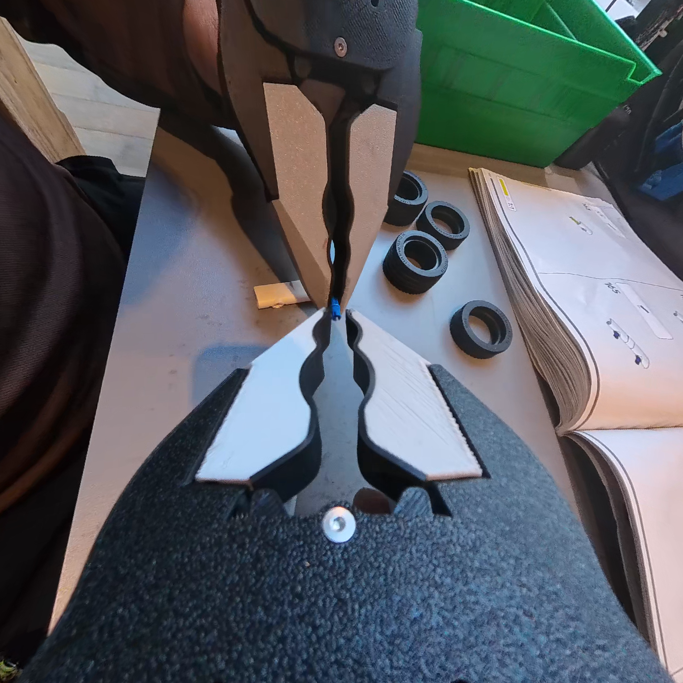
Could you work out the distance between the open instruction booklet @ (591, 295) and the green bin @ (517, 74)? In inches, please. The distance is about 7.8 in.
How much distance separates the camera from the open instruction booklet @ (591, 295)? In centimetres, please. The open instruction booklet @ (591, 295) sits about 22.4 cm away.
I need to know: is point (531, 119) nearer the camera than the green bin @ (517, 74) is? No.
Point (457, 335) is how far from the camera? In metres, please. Close to 0.205 m.
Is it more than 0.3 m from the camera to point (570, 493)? No.
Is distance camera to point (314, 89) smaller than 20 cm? Yes.
